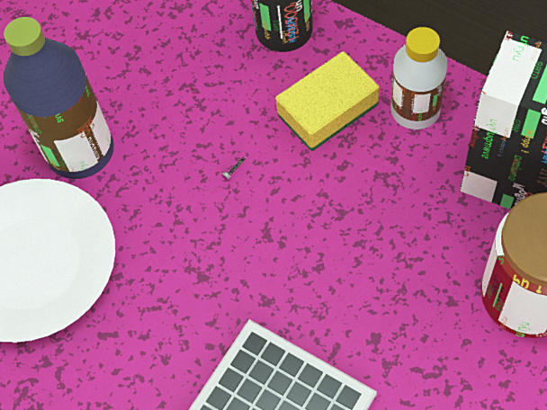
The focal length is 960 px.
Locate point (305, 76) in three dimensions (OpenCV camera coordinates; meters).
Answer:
(0.032, -0.126, 0.950)

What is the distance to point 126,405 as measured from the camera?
33.18 inches

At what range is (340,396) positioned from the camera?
81.5cm

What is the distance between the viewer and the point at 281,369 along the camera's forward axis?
831 mm

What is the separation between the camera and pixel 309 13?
0.978m

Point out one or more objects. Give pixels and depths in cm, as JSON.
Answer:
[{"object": "box", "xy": [534, 120], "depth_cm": 76.7}, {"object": "sponge", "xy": [327, 101], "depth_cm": 93.3}, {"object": "bottle", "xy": [56, 102], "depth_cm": 83.9}]

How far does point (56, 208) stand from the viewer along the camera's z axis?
92.8 cm

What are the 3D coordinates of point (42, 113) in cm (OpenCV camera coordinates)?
(-20.1, -7.9, 84.9)

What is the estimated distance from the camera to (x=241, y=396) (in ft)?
2.699

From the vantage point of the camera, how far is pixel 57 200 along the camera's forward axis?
92.9cm

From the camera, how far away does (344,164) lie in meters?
0.938

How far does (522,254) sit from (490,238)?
14.5cm

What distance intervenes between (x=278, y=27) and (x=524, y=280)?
375 mm

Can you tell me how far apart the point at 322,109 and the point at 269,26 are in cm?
11.0

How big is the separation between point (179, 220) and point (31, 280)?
14.6 centimetres
